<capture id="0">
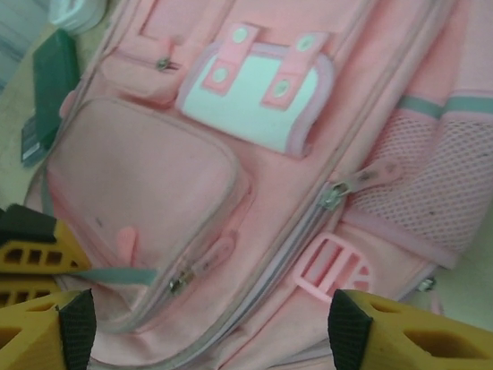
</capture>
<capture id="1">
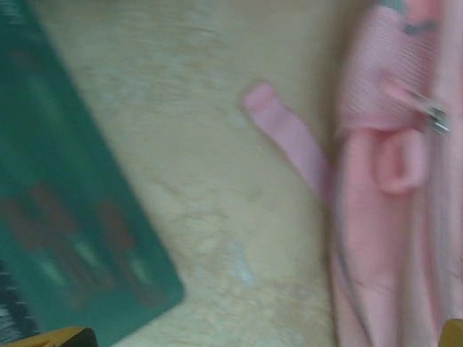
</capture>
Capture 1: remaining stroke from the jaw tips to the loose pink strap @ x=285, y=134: 0.181 m
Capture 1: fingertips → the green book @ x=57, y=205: 0.140 m
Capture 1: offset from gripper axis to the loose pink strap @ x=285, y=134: Right by 0.017 m, up by 0.012 m
